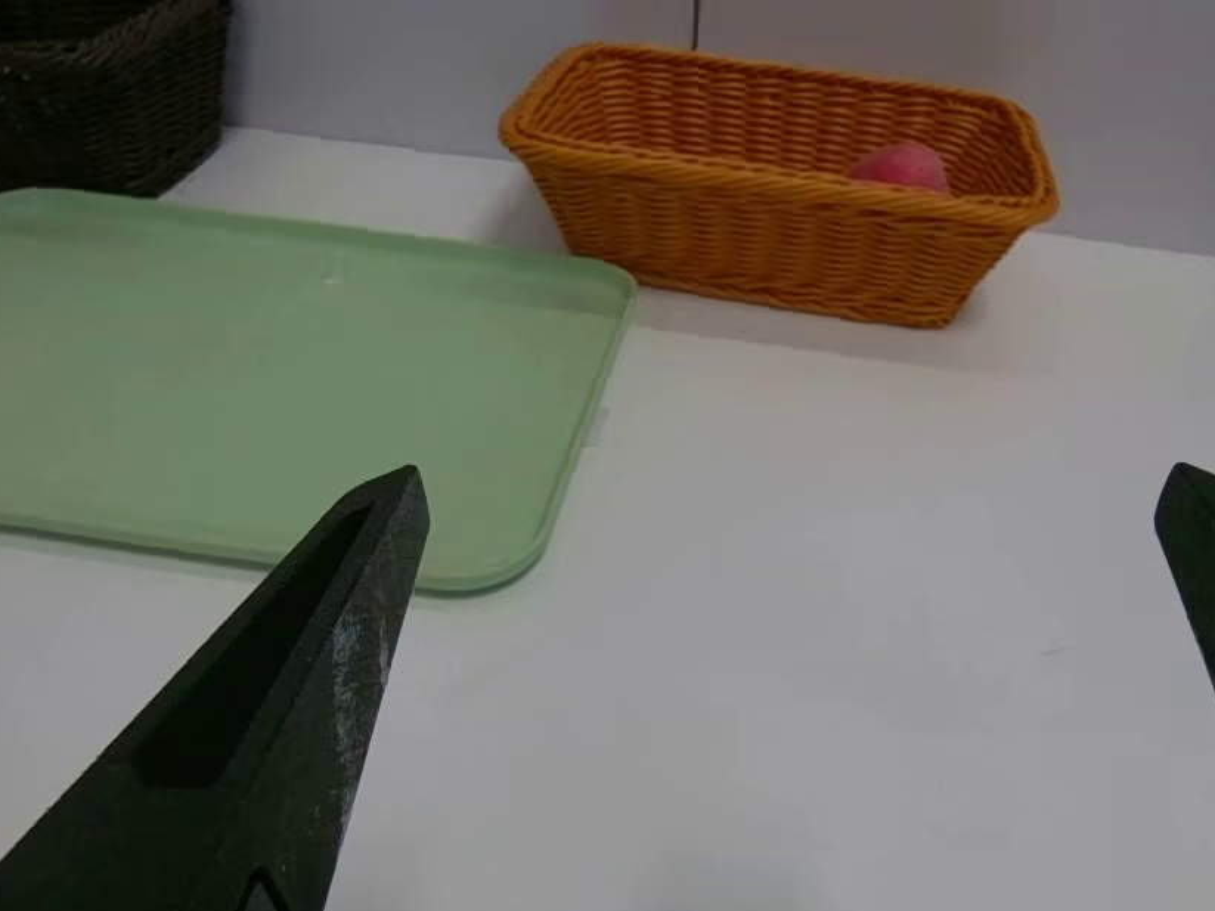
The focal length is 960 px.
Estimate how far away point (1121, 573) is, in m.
0.405
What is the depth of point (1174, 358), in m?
0.550
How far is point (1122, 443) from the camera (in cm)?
47.9
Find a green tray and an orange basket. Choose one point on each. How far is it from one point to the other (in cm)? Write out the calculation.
Green tray: at (124, 371), depth ≈ 44.7 cm
Orange basket: at (812, 253), depth ≈ 51.4 cm
Gap in the image plane ≈ 33.9 cm
Depth gap = 51.4 − 44.7 = 6.7 cm
Distance = √(gap in the image plane² + depth gap²) = √(33.9² + 6.7²) = 34.6 cm
